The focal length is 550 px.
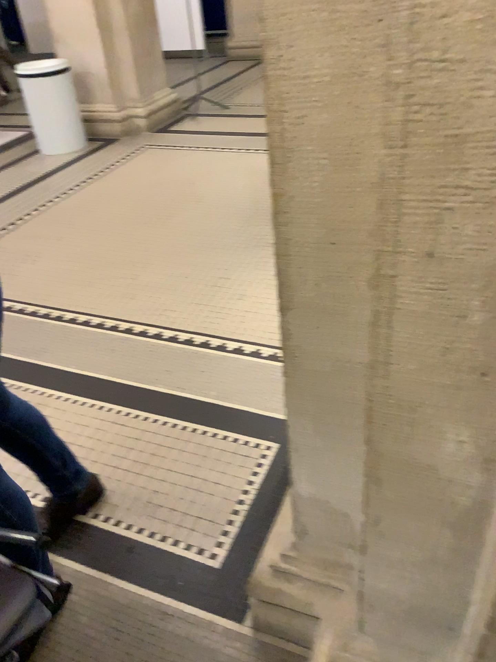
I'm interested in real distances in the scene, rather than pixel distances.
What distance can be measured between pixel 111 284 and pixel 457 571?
2.39m

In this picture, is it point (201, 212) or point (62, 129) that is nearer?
point (201, 212)

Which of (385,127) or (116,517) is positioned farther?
(116,517)

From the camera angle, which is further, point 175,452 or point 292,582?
point 175,452

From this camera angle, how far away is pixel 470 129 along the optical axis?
19.8 inches

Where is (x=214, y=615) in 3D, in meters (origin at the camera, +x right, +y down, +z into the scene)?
(-0.09, 0.73, 1.41)

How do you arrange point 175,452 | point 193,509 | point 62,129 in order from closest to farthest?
point 193,509
point 175,452
point 62,129

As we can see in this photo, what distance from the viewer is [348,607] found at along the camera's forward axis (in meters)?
1.14

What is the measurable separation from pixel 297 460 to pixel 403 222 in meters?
0.63

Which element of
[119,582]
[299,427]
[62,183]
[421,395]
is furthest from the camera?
[62,183]

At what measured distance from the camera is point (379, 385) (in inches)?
27.4

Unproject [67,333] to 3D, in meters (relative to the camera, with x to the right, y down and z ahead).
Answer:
(-0.84, 0.02, 2.56)

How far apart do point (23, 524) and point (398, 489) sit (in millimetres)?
710

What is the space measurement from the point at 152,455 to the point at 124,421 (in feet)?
0.71

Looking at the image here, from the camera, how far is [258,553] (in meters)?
1.48

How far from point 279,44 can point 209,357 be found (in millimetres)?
1719

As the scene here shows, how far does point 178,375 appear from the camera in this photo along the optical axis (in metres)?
2.23

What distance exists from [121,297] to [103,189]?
1.70 meters

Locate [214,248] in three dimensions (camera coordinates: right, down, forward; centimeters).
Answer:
(-20, -46, 315)

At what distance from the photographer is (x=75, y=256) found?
3232mm

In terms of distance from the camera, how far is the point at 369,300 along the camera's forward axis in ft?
2.72

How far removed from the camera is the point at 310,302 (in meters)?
0.86

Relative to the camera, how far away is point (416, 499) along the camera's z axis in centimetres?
80
